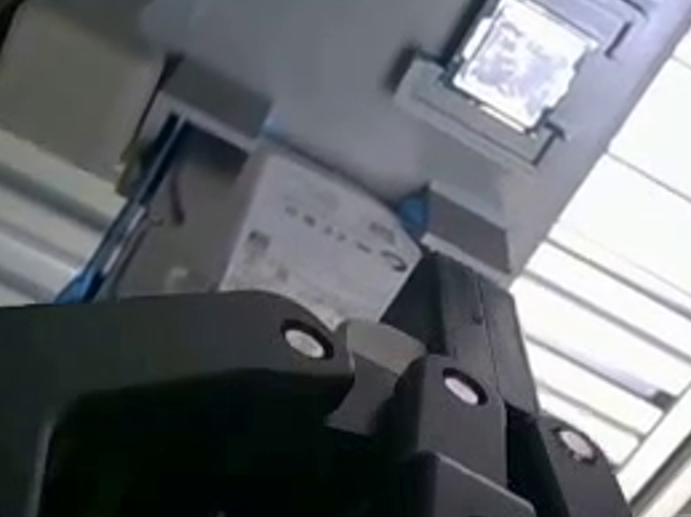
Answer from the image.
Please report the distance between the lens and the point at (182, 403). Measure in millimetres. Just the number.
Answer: 97
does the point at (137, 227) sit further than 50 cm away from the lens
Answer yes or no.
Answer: no
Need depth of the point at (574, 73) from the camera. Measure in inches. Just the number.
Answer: 13
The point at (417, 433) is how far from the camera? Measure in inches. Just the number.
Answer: 4
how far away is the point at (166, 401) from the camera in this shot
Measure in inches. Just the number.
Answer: 4
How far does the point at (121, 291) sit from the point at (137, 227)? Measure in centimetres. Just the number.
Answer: 3
